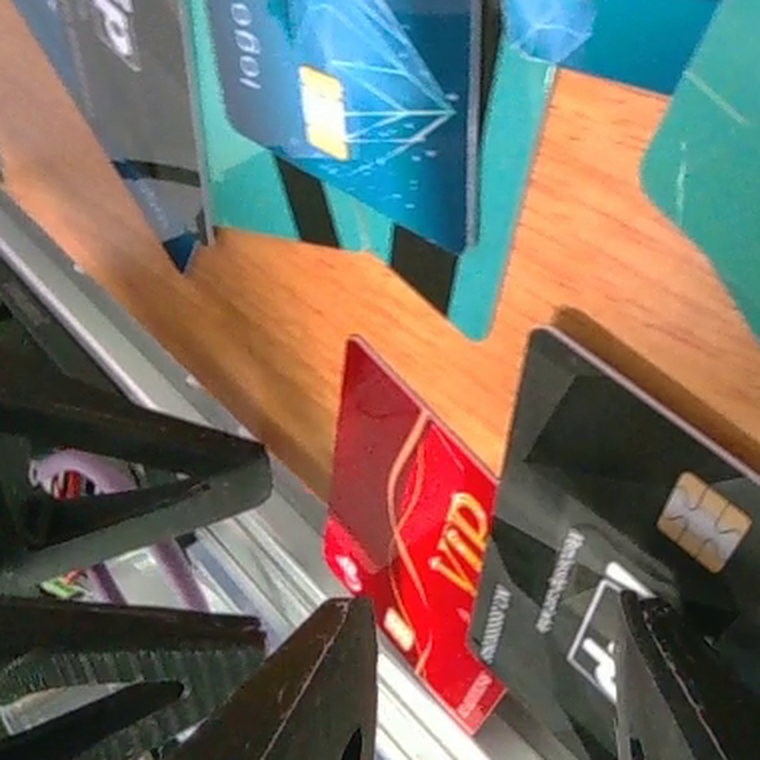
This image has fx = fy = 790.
If someone behind the camera can't find the black VIP credit card at x=619, y=501, should I say check to the left or right of the red card at x=409, y=511?
right
Someone told to hand over the left one of the red card at x=409, y=511 and the black VIP credit card at x=619, y=501, as seen in this photo, gives the red card at x=409, y=511. Was that wrong?
no
Stretching a string straight from the camera to each, which of the black VIP credit card at x=619, y=501 or the red card at x=409, y=511 needs less string?
the black VIP credit card
